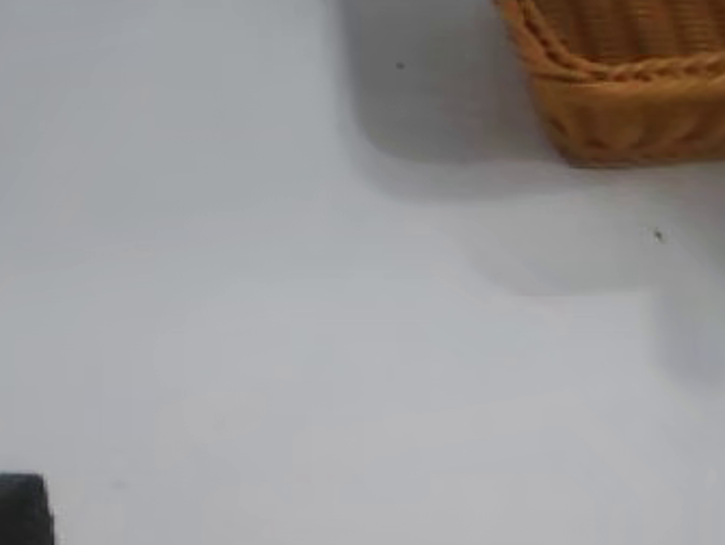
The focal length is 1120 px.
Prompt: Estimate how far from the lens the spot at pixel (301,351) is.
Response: Approx. 39.2 cm

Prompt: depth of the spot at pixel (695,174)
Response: Approx. 43.3 cm

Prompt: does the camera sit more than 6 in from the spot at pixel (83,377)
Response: Yes

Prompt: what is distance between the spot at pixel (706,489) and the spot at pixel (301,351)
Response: Approx. 14.4 cm

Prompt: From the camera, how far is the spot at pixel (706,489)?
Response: Approx. 35.3 cm

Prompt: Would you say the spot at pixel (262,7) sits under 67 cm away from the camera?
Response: Yes

